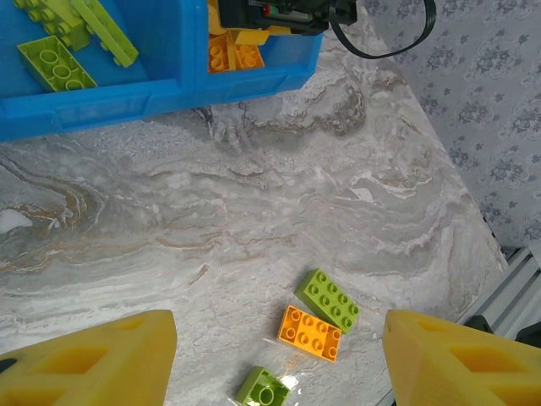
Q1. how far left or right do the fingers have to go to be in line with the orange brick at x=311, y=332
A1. Right by 0.031 m.

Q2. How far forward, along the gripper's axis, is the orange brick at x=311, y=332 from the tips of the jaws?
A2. 0.158 m.

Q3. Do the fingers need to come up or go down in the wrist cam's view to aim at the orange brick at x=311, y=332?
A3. Down.

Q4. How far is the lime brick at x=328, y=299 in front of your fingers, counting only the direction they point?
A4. 0.185 m.

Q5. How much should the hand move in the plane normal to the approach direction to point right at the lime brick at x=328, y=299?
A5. Right by 0.049 m and down by 0.154 m.

